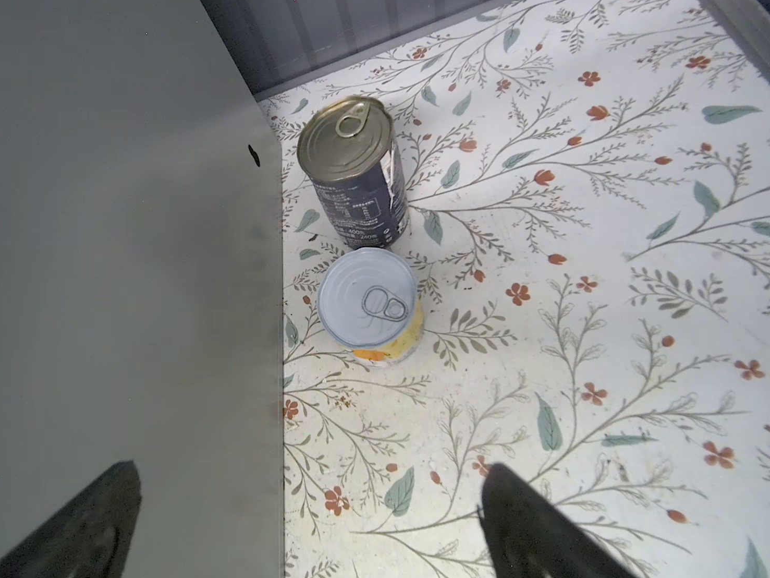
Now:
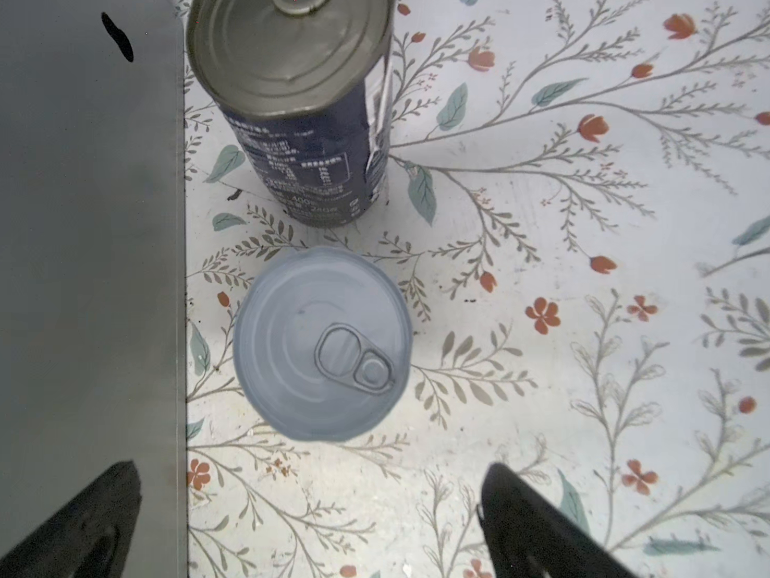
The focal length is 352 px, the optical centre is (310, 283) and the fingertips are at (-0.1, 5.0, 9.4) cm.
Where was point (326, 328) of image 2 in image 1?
[368, 289]
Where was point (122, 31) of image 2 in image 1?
[256, 152]
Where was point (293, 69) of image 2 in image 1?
[346, 160]
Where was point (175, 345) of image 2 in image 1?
[276, 329]
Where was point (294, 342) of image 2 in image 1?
[350, 299]
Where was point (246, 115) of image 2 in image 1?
[324, 181]
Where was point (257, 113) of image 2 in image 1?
[329, 180]
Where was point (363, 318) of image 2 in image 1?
[389, 283]
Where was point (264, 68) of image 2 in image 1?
[332, 161]
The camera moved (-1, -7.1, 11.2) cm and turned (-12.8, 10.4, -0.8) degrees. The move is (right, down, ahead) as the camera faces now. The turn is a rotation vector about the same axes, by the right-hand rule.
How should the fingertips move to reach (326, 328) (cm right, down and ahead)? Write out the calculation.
Match in image 1: (368, 289)
Lens distortion: small
Corrected for the turn = (368, 289) rotated by (12.8, -10.4, 0.8) degrees = (304, 210)
Disparity in y = 210 − 328 = -118 px
Pixels from centre = 210 − 283 = -73 px
Depth = (focal length × move down − pixels from centre × move ahead) / disparity = (352 × (-7.1) − (-73) × 11.2) / (-118) = (-2499.2 − (-817.6)) / (-118) = -1681.6 / (-118) = 14.3 cm
Right of the camera = (x − centre x) × depth / focal length = (326 − 310) × 14.3 / 352 = 0.7 cm
Down from the camera = (y − centre y) × depth / focal length = (328 − 283) × 14.3 / 352 = 1.8 cm
Offset = (right, down, depth) − fingertips = (0.7, 1.8, 14.3) − (-0.1, 5.0, 9.4) = (0.8, -3.2, 4.9) cm
If I closed now, would that point be between the fingertips? no
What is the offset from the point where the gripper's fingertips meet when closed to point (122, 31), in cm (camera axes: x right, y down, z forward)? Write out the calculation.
Match in image 1: (256, 152)
Lens distortion: small
Corrected for the turn = (256, 152) rotated by (12.8, -10.4, 0.8) degrees = (179, 41)
Disparity in x = 179 − 122 = 57 px
Pixels from centre = 179 − 310 = -131 px
Depth = (focal length × move right − pixels from centre × move ahead) / disparity = (352 × (-1) − (-131) × 11.2) / 57 = (-352 − (-1467.2)) / 57 = 1115.2 / 57 = 19.6 cm
Right of the camera ≈ -10.4 cm
Down from the camera ≈ -13.2 cm
Offset = (right, down, depth) − fingertips = (-10.4, -13.2, 19.6) − (-0.1, 5.0, 9.4) = (-10.3, -18.2, 10.2) cm
If I closed now, would that point be between the fingertips? no
